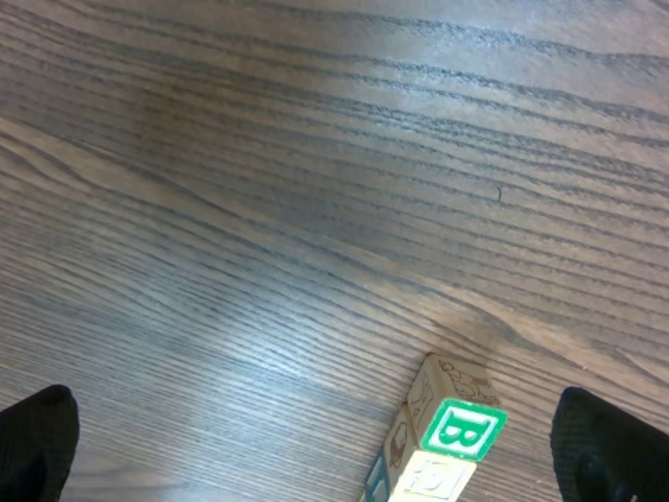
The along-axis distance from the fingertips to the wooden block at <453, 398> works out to 69mm.
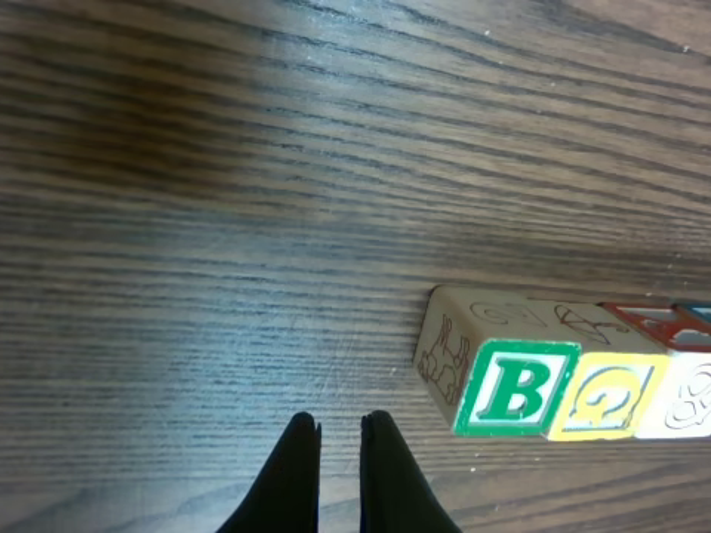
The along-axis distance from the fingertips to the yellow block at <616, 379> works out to 33mm.
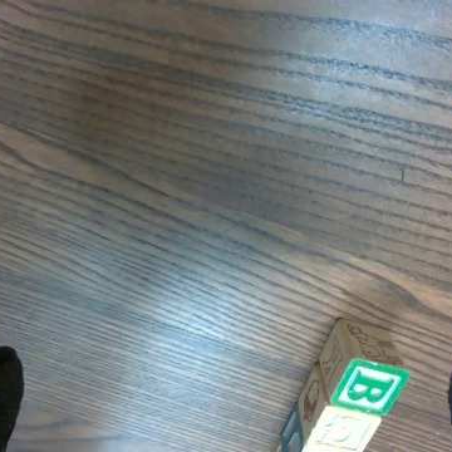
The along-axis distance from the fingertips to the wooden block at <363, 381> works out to 67mm.
